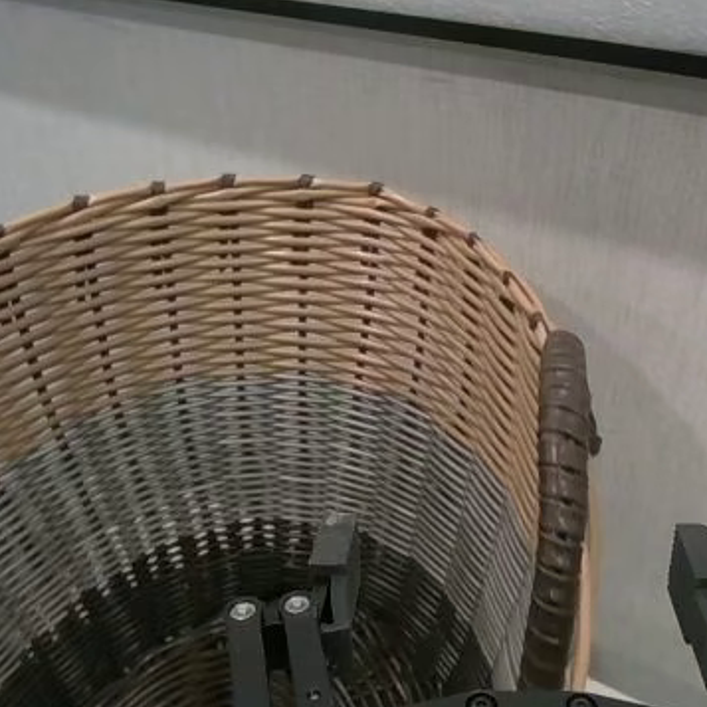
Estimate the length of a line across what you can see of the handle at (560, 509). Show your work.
True span ~ 1.2 cm
Opposite edges: (538, 508), (590, 511)
Span in the image = sqrt((590 - 538)**2 + (511 - 508)**2) = 52 px
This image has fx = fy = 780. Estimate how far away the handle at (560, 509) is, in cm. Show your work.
Depth = focal length * true span / span in the image = 780 * 1.2 / 52 = 18.0 cm
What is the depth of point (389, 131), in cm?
53.8
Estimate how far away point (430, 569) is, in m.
0.512
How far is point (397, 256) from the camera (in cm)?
44.6
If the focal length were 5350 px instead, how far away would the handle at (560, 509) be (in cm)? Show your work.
Depth = focal length * true span / span in the image = 5350 * 1.2 / 52 = 123.5 cm
